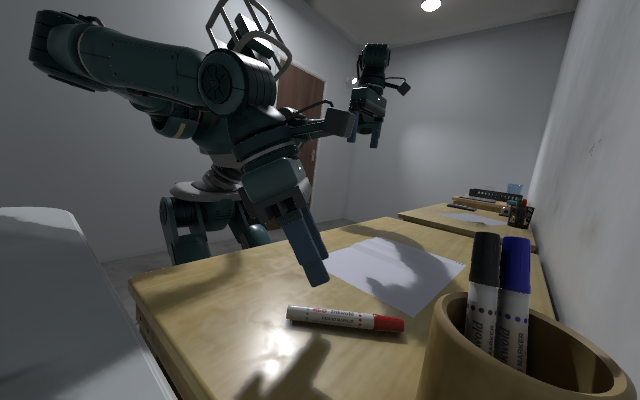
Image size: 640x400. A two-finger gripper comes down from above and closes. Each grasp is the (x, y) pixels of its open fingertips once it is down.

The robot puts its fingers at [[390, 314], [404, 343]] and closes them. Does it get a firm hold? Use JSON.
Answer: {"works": false, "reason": "off_balance"}

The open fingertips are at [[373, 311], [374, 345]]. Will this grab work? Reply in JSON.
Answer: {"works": true}

